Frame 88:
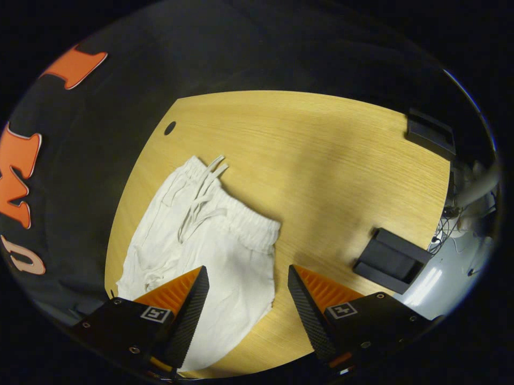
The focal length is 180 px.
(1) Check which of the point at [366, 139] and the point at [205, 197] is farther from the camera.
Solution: point at [205, 197]
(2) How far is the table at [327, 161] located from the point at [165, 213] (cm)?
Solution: 30.0
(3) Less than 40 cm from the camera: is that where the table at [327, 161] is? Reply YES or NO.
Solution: YES.
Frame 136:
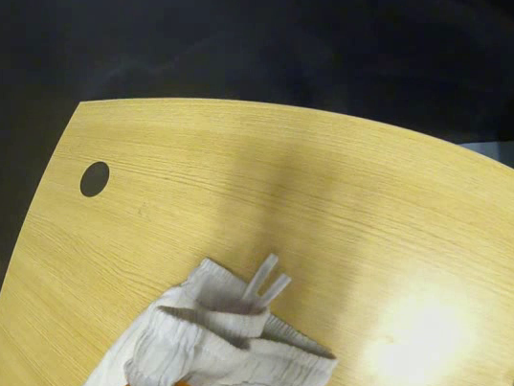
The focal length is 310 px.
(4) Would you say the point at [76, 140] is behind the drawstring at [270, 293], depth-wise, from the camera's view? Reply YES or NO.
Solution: YES.
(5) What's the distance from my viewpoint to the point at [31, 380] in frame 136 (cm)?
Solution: 26.4
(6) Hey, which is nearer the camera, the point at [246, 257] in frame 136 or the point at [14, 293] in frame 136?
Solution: point at [246, 257] in frame 136
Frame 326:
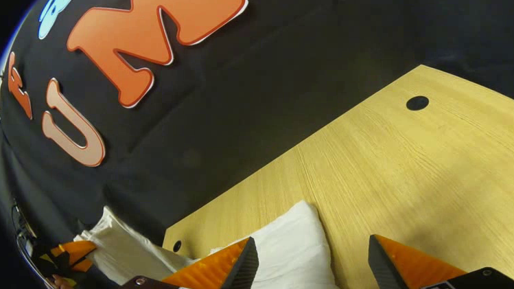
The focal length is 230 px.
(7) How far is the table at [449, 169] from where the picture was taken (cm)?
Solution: 23.5
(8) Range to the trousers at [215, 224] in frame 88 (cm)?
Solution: 20.0
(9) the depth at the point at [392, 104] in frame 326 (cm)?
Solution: 43.4
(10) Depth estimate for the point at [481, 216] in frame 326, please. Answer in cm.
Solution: 14.7
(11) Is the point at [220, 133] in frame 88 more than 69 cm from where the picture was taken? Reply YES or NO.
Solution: NO.
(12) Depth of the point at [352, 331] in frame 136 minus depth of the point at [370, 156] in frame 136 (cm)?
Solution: -6.1
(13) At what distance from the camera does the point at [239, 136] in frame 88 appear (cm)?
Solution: 27.7
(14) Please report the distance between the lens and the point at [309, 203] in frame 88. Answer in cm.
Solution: 18.7
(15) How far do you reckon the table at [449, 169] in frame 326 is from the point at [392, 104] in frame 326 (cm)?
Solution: 25.4
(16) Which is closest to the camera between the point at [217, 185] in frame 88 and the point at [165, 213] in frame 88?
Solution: point at [217, 185] in frame 88
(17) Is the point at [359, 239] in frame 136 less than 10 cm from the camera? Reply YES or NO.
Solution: NO.
